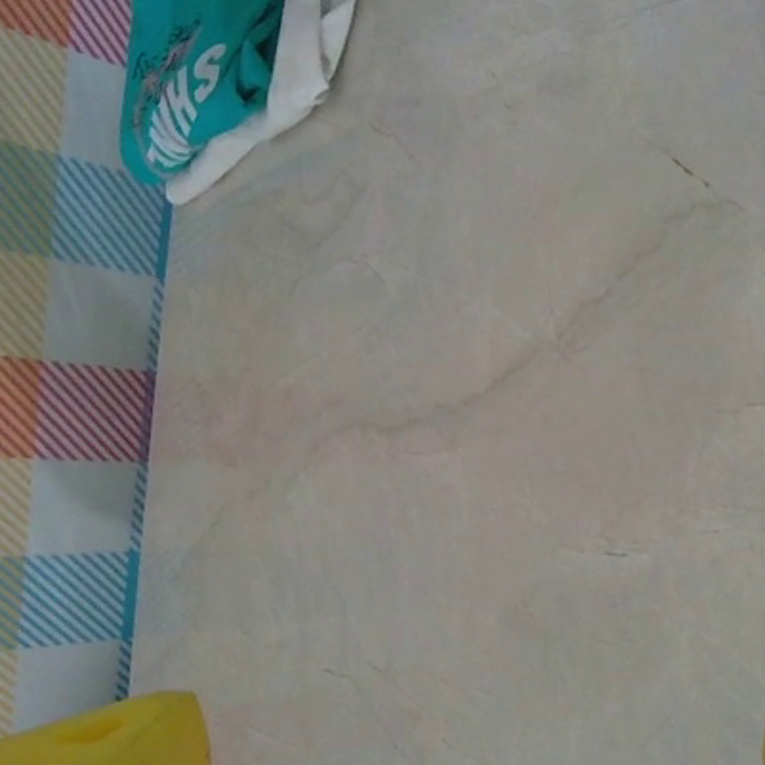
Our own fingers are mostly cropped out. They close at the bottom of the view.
The lateral correction needed for the teal t-shirt seen at (x=191, y=84) is to the left.
Looking down the gripper's axis, the fingertips are behind the teal t-shirt seen at (x=191, y=84) by 0.401 m.
To line the gripper up with the teal t-shirt seen at (x=191, y=84) in its own frame, it must move 0.070 m up.
